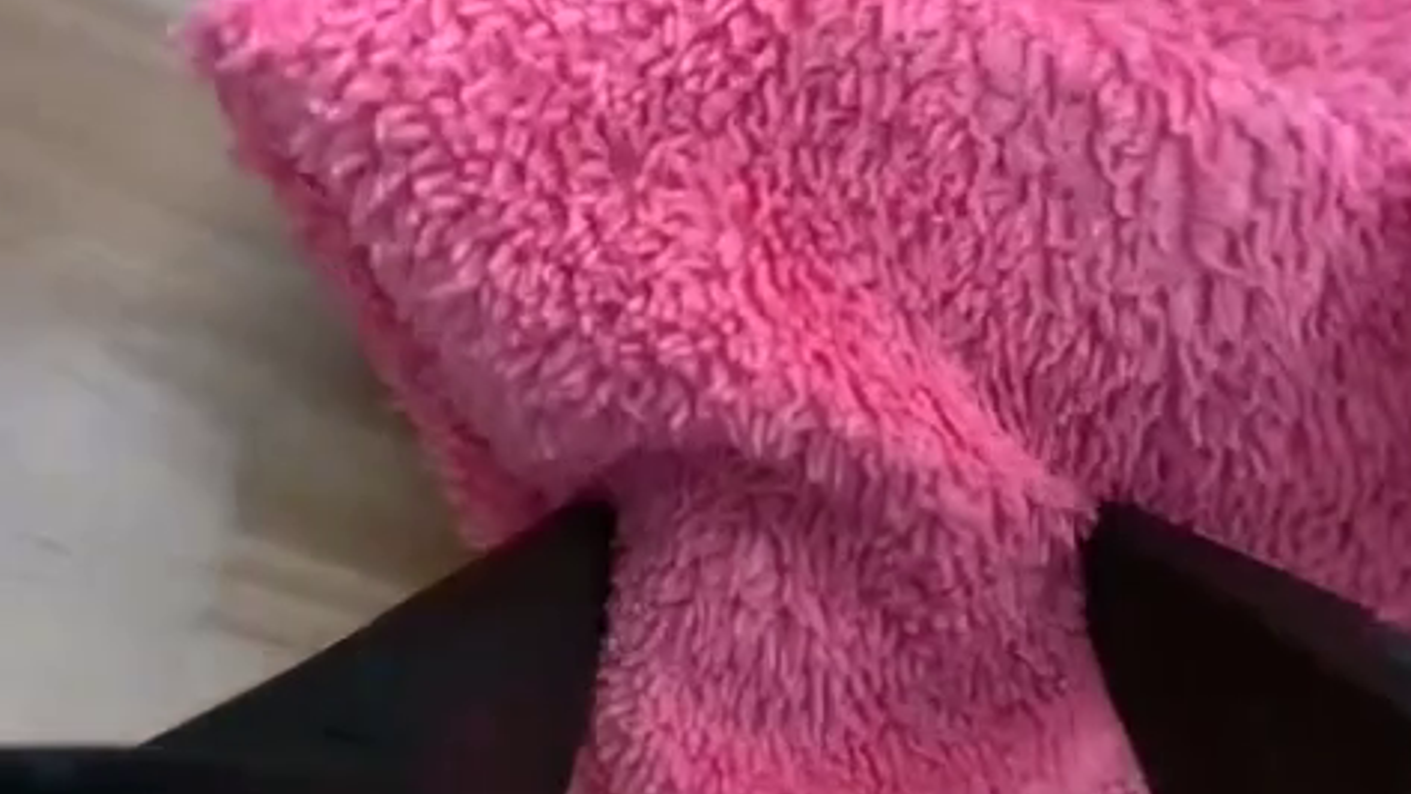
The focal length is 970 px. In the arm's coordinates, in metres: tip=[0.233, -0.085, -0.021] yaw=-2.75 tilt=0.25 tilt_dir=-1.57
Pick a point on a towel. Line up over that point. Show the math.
Towel: at (830, 646)
Where the gripper would land: (851, 544)
Gap right in the picture ≈ -0.005 m
Gap up in the picture ≈ -0.005 m
Picture right, in the arm's axes = (cos(yaw), sin(yaw)) = (cos(-2.75), sin(-2.75)) = (-0.924, -0.382)
Picture up, in the arm's axes = (-sin(yaw), cos(yaw)) = (0.382, -0.924)
Move = gap right × picture right + gap up × picture up = -0.005 × (-0.924, -0.382) + (-0.005) × (0.382, -0.924) = (0.003, 0.007) m
New position = tip + move = (0.233, -0.085) + (0.003, 0.007) = (0.236, -0.078) m
Length of the move = √(0.003² + 0.007²) = 0.008 m
Lined up to begin with (within 0.02 m)? 0.008 < 0.02, so yes
